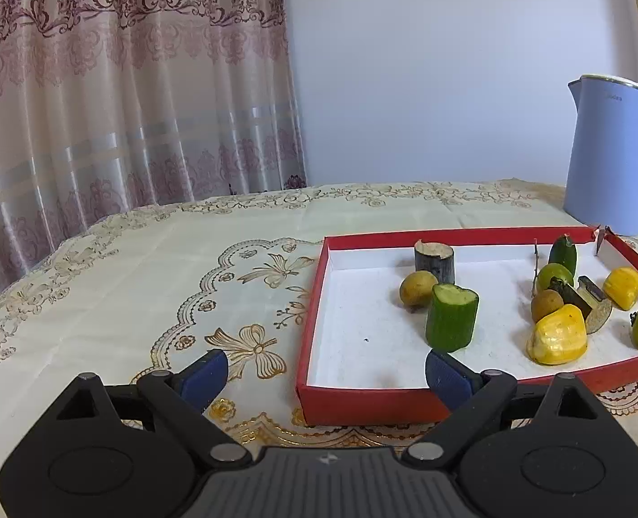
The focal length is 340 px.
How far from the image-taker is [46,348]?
24.5cm

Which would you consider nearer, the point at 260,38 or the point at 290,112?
the point at 260,38

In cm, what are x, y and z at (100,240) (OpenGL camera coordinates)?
(-38.3, 3.7, -50.2)

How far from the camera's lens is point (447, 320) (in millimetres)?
201

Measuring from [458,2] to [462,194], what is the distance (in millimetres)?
823

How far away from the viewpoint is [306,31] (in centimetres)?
107.0

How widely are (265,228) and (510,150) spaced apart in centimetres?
95.5

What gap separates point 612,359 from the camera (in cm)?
16.7

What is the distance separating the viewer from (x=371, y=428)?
16.7 centimetres

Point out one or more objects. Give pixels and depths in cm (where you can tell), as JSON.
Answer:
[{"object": "cut cucumber chunk", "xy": [451, 317], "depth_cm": 20.0}, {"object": "curtain", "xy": [105, 86], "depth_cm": 63.7}, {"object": "patterned tablecloth", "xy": [150, 279], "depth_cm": 35.3}, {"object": "red tray", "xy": [312, 315], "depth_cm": 21.8}, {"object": "brown longan", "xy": [417, 289], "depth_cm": 24.2}, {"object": "blue kettle", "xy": [614, 153]}]

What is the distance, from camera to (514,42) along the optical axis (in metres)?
0.775

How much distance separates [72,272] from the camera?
39.9 centimetres

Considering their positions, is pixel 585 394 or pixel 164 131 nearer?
pixel 585 394

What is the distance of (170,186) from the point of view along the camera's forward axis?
91.8 cm

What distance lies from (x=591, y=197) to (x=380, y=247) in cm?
35.0

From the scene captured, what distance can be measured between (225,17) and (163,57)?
357 millimetres

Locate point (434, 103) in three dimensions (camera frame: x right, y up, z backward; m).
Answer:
(0.388, 0.537, -1.020)

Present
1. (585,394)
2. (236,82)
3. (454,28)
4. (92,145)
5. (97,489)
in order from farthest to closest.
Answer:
1. (236,82)
2. (454,28)
3. (92,145)
4. (585,394)
5. (97,489)
